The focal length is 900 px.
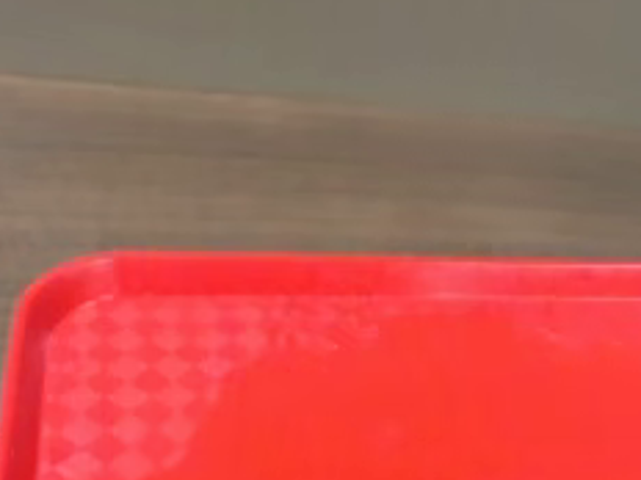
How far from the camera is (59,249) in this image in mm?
433

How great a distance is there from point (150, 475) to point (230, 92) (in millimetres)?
348

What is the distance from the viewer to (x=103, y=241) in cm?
44.5

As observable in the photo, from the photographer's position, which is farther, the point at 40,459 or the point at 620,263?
the point at 620,263

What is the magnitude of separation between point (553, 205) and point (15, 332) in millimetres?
331

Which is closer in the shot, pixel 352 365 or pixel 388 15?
pixel 352 365

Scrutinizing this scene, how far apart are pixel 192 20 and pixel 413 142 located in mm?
165

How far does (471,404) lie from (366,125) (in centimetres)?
27.5

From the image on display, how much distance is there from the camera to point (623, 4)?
624 millimetres

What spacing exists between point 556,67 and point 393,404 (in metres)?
0.366

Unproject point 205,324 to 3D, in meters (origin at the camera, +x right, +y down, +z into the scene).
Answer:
(-0.049, 0.036, 0.397)

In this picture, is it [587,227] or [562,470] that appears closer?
[562,470]

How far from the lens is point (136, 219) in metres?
0.464

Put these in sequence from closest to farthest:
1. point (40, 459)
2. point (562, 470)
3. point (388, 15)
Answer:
point (40, 459) < point (562, 470) < point (388, 15)

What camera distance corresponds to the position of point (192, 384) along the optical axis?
0.364 m

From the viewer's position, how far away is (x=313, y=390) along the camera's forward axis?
1.215 ft

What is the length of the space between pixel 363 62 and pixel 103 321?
1.007 feet

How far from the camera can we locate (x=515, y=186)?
0.563 m

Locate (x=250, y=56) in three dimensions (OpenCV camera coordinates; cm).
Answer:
(-4.7, -12.5, 60.9)

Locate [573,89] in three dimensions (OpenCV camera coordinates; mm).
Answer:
(190, -113, 658)

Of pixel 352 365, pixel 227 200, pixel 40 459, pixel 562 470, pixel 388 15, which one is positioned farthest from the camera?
pixel 388 15

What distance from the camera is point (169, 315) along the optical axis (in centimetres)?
39.7

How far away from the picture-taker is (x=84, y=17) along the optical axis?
1.893 feet
